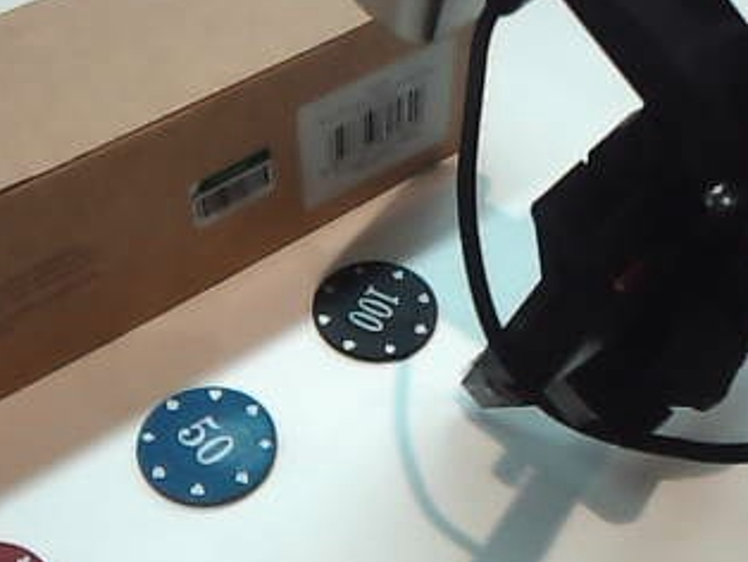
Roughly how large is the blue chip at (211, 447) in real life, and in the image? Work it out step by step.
Physical span ≈ 3.8 cm
Edges: (136, 447), (275, 447)
Span in pixels = 275 - 136 = 139 px
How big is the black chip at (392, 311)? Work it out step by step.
Physical span ≈ 3.8 cm
Edges: (313, 311), (437, 311)
Span in pixels = 437 - 313 = 124 px
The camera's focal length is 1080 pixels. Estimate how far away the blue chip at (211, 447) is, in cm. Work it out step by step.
Depth = focal length · physical span / span in pixels = 1080 · 3.8 / 139 = 29.5 cm
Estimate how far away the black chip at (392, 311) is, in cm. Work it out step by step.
Depth = focal length · physical span / span in pixels = 1080 · 3.8 / 124 = 33.1 cm
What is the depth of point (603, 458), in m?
0.307
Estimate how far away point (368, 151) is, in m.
0.344
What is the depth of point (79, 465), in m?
0.297
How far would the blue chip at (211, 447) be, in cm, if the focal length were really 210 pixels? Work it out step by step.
Depth = focal length · physical span / span in pixels = 210 · 3.8 / 139 = 5.7 cm
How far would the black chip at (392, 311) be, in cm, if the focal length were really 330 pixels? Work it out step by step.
Depth = focal length · physical span / span in pixels = 330 · 3.8 / 124 = 10.1 cm
